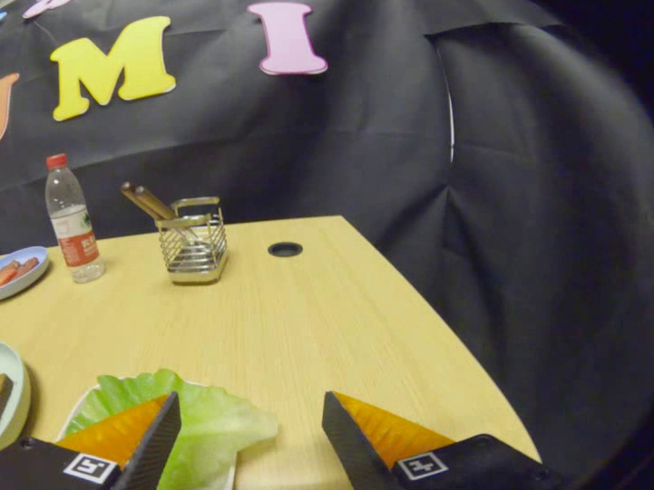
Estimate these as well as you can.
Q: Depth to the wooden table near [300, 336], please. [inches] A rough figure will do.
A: The camera is 11 inches from the wooden table near [300, 336].
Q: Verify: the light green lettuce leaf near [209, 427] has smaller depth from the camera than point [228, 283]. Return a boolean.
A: True
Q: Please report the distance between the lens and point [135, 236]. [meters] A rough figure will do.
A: That's 0.54 meters.
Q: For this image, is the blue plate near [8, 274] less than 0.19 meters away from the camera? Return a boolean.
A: False
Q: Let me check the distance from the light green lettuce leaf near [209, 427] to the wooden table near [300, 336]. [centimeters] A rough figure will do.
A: Approximately 14 centimeters.
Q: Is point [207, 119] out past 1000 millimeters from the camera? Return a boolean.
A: False
